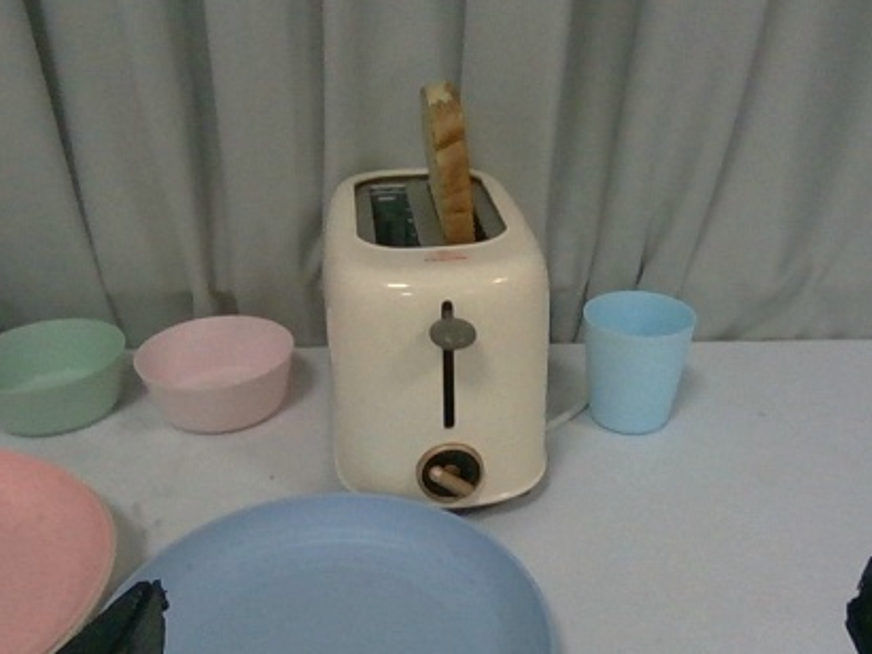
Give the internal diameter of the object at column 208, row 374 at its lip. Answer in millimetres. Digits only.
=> 102
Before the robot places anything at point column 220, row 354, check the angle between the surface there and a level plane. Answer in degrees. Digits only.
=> 62
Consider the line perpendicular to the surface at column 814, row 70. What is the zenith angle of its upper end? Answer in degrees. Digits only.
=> 88
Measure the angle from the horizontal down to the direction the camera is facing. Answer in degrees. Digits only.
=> 25
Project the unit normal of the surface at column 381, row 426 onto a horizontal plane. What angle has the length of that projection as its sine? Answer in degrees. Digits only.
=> 90
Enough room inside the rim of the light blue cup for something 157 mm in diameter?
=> no
